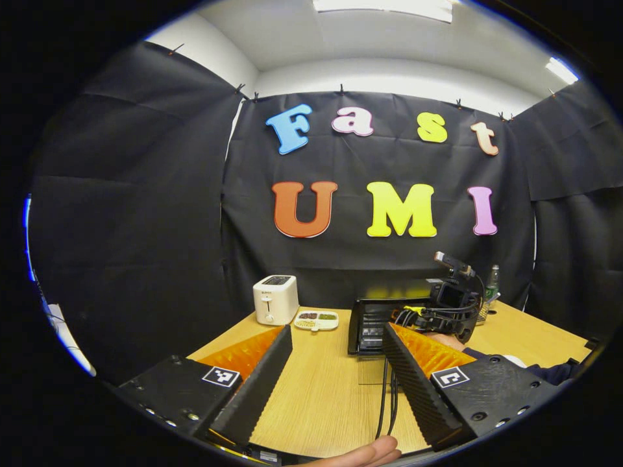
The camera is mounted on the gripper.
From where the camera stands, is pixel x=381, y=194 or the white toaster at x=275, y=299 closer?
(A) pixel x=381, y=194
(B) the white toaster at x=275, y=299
(B)
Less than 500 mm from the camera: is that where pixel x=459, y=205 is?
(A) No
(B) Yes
(A)
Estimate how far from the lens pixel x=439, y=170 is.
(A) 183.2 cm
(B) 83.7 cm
(B)
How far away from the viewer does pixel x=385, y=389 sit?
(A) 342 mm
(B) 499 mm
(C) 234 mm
(C)
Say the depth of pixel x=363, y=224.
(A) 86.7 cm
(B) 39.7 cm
(A)
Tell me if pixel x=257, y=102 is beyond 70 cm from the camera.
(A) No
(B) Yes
(B)
